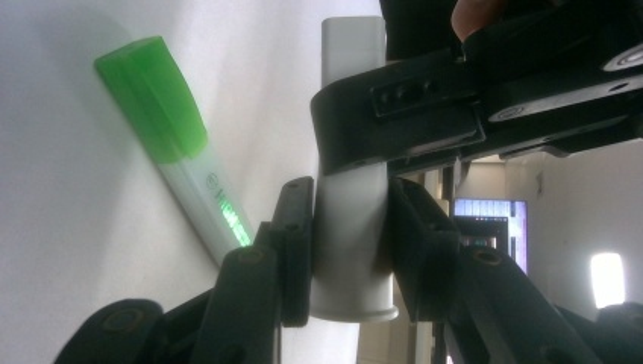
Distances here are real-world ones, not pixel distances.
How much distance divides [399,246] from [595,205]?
366.9cm

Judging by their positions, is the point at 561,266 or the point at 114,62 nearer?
the point at 114,62

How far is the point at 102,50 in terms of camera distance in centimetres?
10.7

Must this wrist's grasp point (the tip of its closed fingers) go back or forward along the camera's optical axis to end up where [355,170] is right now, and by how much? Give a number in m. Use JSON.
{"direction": "back", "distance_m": 0.033}

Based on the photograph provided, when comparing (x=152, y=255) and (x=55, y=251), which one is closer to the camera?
(x=55, y=251)

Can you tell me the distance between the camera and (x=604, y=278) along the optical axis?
2.700 metres

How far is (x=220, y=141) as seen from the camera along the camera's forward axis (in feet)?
0.546

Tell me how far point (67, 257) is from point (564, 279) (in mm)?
4010

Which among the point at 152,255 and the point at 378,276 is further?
the point at 152,255

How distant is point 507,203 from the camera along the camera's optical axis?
384.2 cm

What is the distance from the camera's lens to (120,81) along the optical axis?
0.104 meters

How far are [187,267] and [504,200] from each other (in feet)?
14.274

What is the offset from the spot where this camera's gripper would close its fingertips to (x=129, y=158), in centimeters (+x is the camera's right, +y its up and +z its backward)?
(-7.7, 1.5, -0.5)

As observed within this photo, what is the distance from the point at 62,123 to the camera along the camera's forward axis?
0.096 meters

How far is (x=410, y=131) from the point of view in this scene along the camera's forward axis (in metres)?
0.071

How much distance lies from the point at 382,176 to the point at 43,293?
3.95 inches

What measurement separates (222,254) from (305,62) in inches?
6.67

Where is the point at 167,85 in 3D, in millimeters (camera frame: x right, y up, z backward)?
(-53, 33, -114)

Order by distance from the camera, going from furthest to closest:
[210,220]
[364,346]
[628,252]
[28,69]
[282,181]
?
[628,252] > [364,346] > [282,181] > [210,220] > [28,69]

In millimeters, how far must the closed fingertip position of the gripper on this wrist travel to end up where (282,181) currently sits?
127

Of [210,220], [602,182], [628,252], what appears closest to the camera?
[210,220]

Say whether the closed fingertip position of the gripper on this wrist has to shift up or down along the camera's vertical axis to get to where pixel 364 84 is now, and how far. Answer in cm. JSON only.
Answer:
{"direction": "up", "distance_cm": 2.8}

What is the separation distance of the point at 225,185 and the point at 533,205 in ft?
14.396

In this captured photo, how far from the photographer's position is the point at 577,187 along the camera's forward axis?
10.166 feet

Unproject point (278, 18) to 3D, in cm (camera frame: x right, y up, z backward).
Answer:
(-2.8, 10.8, -21.7)

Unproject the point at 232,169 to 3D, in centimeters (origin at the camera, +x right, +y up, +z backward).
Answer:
(-4.7, 0.7, -17.6)

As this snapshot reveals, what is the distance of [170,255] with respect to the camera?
0.450ft
